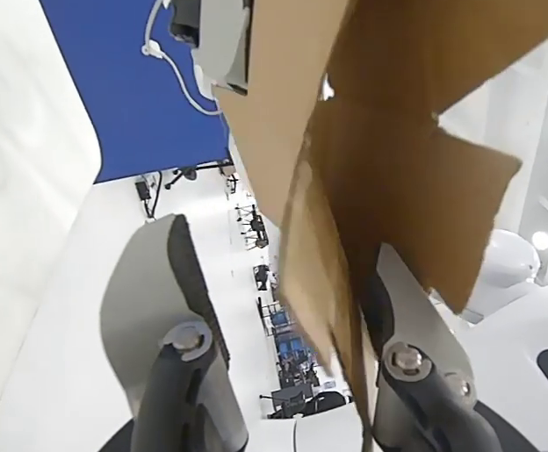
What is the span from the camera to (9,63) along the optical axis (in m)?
0.449

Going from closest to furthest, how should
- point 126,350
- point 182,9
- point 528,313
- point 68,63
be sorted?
1. point 126,350
2. point 182,9
3. point 528,313
4. point 68,63

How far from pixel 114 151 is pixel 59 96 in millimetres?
715

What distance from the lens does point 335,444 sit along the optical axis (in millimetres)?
392

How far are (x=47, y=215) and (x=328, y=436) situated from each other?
364 mm

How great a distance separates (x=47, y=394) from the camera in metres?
1.604

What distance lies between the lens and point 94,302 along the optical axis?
7.115 feet

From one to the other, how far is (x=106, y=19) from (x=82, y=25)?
57 millimetres

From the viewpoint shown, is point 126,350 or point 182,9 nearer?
point 126,350

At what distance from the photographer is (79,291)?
204.9 centimetres

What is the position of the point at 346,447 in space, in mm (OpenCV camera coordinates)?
(68, 213, 384)

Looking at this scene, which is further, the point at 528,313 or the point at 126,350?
the point at 528,313

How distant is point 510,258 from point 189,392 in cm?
56.9

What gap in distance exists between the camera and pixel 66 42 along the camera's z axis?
107.7 centimetres

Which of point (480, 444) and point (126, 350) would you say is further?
point (126, 350)

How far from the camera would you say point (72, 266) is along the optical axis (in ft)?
6.736

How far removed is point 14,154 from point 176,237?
0.387m

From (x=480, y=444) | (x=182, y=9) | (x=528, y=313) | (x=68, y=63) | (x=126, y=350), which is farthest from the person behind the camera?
(x=68, y=63)

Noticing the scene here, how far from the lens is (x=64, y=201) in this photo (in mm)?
496

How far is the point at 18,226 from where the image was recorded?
0.401 m

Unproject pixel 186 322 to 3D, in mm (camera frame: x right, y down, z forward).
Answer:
(-19, 22, 96)

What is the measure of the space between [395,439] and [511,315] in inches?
16.25

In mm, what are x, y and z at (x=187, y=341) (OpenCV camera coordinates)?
(-18, 25, 91)
